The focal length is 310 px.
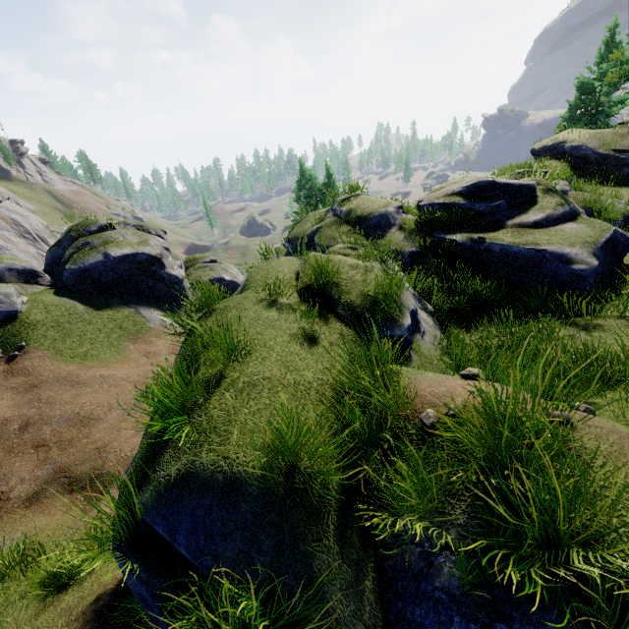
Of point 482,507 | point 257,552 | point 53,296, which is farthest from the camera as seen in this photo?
point 53,296

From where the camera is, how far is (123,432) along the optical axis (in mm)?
9203

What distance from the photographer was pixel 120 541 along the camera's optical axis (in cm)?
312

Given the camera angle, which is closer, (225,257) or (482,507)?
(482,507)

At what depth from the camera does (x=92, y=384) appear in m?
11.7

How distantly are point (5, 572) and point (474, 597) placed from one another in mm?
8060

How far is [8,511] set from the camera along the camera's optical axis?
7.61 metres

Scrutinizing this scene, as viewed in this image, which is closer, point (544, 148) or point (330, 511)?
point (330, 511)

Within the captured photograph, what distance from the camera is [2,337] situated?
40.8 ft

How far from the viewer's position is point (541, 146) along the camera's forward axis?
22391mm

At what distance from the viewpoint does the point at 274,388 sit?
412cm

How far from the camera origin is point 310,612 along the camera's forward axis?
2.75m

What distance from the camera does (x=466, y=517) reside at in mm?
2740

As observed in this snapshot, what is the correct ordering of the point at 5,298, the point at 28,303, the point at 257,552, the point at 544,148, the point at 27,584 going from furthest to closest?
1. the point at 544,148
2. the point at 28,303
3. the point at 5,298
4. the point at 27,584
5. the point at 257,552

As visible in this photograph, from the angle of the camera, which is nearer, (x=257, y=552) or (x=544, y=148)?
(x=257, y=552)

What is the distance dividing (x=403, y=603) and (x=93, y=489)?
8.20 meters

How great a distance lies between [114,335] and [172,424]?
1395 cm

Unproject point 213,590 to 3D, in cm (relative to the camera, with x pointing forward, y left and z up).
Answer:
(289, 93, -253)

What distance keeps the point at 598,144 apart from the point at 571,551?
25.3 meters

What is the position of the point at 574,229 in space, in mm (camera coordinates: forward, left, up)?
(8570, -7084, 2317)

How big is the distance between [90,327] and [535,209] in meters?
18.1

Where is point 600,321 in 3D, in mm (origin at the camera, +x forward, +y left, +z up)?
(6809, -6202, -160)

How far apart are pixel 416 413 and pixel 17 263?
1912cm
